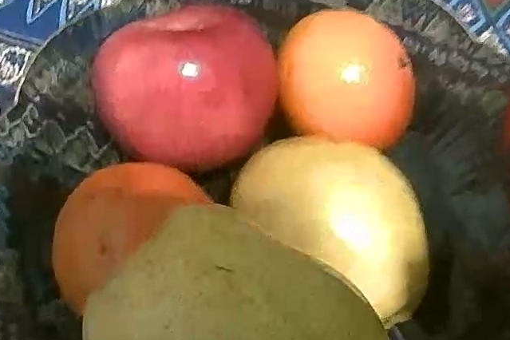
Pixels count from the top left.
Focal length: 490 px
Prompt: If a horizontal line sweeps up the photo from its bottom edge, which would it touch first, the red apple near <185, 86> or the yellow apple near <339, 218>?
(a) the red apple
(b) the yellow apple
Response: b

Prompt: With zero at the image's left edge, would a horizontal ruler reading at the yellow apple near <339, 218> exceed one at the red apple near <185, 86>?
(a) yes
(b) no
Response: a

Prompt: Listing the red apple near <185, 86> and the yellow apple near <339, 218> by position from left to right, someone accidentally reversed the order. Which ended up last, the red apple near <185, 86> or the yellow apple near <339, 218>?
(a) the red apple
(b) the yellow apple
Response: a

